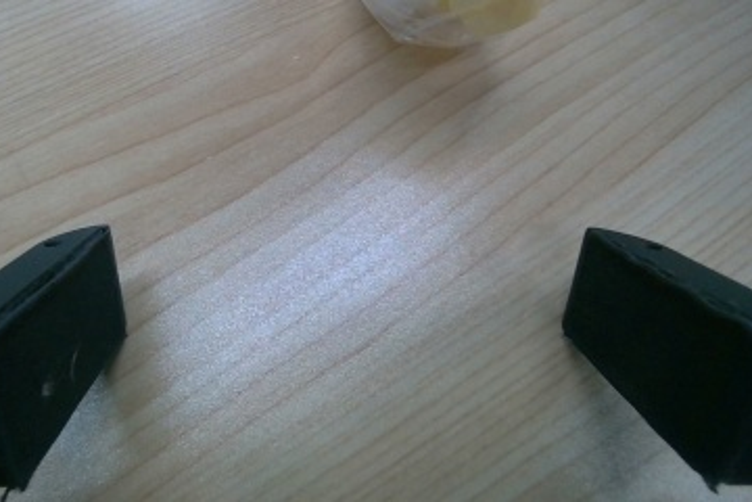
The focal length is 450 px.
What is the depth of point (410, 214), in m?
0.105
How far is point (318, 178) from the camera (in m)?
0.109
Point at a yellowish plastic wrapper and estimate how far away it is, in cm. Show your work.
Position in the image: (443, 24)
Opposite edges: (381, 24), (523, 24)
Size in the image = 523 - 381 = 142 px
Actual size: about 3.5 cm
Depth = focal length * actual size / size in the image = 450 * 3.5 / 142 = 11.1 cm
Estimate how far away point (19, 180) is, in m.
0.107
